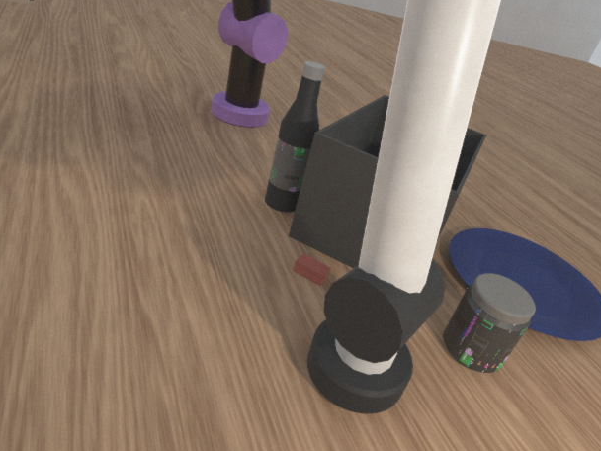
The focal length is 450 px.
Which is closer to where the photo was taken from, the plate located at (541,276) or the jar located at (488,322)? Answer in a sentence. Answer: Between the jar located at (488,322) and the plate located at (541,276), the nearer to the camera turns out to be the jar.
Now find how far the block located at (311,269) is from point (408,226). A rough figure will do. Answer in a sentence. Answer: In the real scene, point (408,226) and the block located at (311,269) are separated by 0.25 m, point to point.
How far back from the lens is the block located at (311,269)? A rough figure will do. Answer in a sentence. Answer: From the viewpoint of this photo, the block located at (311,269) is 0.59 m away.
